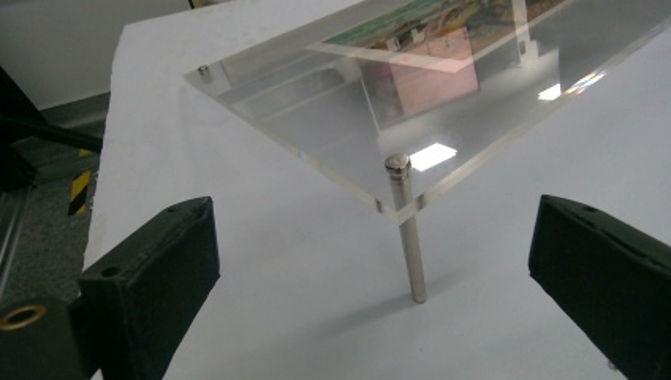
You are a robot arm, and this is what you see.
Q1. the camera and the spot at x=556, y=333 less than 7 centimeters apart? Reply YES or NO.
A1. NO.

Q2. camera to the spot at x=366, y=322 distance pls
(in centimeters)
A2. Roughly 14.1 centimeters.

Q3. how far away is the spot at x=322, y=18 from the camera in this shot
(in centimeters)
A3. Roughly 32.0 centimeters.

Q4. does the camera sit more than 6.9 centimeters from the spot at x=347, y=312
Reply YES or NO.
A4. YES.

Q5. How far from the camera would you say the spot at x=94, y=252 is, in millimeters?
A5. Roughly 174 millimeters.

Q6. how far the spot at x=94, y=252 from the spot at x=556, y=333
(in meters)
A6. Roughly 0.214 meters.

